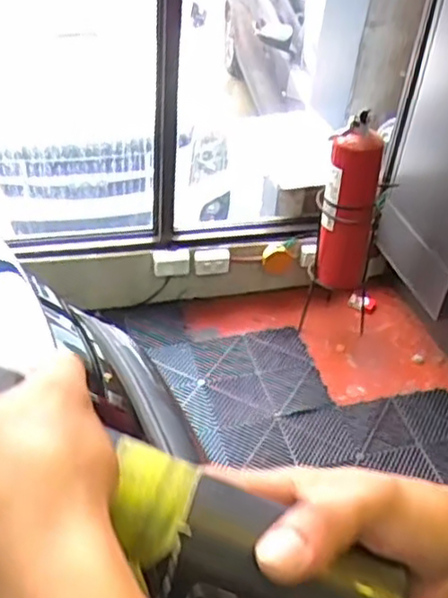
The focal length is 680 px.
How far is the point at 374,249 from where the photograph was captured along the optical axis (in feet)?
7.375

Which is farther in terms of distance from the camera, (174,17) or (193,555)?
(174,17)

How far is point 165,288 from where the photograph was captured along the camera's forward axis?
224.0cm

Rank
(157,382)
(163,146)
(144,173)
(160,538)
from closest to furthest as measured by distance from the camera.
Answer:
(160,538)
(157,382)
(163,146)
(144,173)

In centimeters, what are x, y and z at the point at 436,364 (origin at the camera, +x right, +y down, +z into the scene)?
(66.4, 20.6, 215.6)

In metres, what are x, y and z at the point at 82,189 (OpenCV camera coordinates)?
(-0.572, -0.444, 2.739)

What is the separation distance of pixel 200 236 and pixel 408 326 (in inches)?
28.90

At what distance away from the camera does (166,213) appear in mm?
2133

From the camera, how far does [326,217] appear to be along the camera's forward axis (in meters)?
1.949

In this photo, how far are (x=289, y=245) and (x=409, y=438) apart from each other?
0.691 m

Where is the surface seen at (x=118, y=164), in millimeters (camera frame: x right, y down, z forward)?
(-395, -504, 2555)

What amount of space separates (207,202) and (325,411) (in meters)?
1.228

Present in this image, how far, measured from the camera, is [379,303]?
2255 millimetres

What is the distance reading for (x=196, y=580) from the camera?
0.270 m

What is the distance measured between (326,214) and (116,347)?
1.004 metres

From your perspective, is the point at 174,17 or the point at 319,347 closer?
the point at 174,17

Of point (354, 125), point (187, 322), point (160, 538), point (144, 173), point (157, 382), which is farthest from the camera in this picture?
point (144, 173)

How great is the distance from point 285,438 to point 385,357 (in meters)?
0.413

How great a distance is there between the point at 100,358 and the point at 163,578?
84.7 centimetres

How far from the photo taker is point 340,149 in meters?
1.809

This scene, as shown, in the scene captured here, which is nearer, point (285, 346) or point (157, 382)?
point (157, 382)

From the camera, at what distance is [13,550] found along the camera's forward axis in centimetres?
21.2

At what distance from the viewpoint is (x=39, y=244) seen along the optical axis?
2.036 metres
